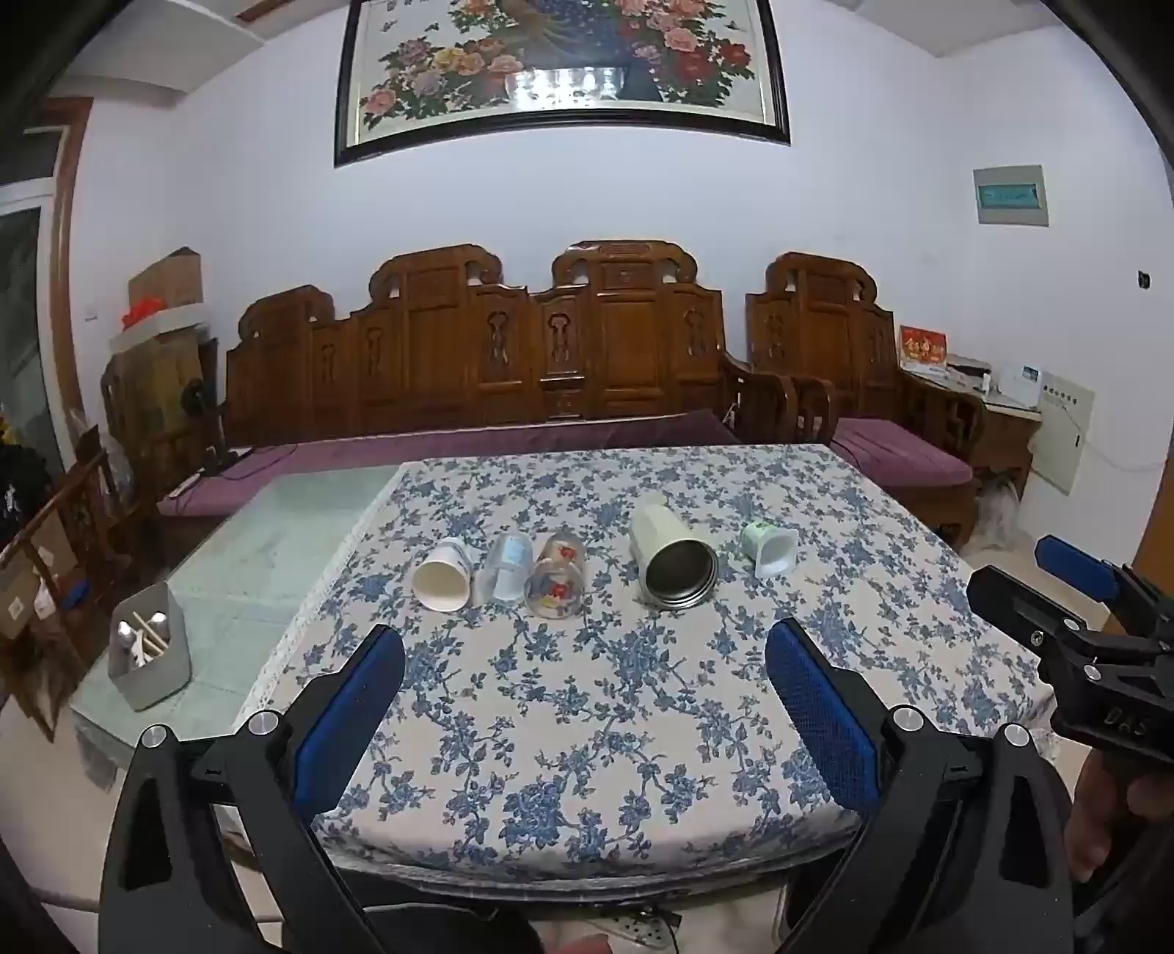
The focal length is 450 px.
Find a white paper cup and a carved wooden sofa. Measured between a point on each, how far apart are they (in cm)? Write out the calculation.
White paper cup: pixel (442, 577), depth: about 50.3 cm
Carved wooden sofa: pixel (477, 352), depth: about 153.5 cm
Offset across the image: about 65.8 cm
Depth offset = 153.5 - 50.3 = 103.2 cm
Total distance = sqrt(offset across the image^2 + depth offset^2) = sqrt(65.8^2 + 103.2^2) = 122.4 cm
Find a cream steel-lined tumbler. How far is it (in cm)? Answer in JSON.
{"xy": [671, 556], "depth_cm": 49.7}
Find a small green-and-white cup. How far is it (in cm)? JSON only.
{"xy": [767, 548], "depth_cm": 54.1}
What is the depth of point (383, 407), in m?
1.565
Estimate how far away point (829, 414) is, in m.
1.034
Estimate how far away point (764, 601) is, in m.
0.510
